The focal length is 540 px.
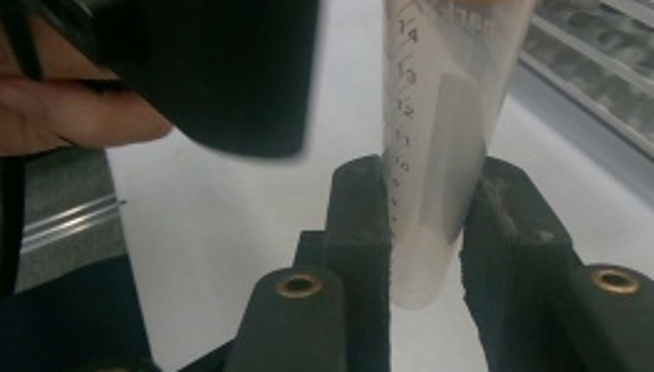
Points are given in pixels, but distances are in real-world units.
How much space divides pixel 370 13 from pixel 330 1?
40 mm

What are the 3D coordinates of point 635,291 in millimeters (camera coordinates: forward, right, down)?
(66, 41, 14)

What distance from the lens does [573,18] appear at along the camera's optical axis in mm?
268

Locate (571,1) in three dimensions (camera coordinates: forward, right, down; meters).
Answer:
(0.267, 0.125, -0.095)

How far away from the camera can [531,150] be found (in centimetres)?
27.3

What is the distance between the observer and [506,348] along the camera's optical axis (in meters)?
0.079

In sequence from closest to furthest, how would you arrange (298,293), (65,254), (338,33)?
(298,293), (338,33), (65,254)

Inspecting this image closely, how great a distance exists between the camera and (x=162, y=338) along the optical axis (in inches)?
9.18

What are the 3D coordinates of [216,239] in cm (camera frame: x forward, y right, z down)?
(26.9, -5.2, 2.6)

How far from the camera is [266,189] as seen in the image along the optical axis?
28.7 cm

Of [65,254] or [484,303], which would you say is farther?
[65,254]

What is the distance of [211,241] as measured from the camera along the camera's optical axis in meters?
0.268

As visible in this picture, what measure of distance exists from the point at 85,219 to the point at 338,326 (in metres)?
1.327

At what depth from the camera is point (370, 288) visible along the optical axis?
0.075 m

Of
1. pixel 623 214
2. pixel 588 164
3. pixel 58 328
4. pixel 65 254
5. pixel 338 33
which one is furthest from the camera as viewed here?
pixel 65 254

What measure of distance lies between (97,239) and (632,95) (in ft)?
3.878

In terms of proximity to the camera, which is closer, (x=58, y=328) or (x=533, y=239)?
(x=533, y=239)

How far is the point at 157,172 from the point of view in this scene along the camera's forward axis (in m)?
0.313

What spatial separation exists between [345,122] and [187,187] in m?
0.095

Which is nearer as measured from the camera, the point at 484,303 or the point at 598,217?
the point at 484,303

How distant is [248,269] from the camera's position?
0.251 meters

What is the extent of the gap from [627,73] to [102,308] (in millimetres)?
293

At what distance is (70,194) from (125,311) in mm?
1157
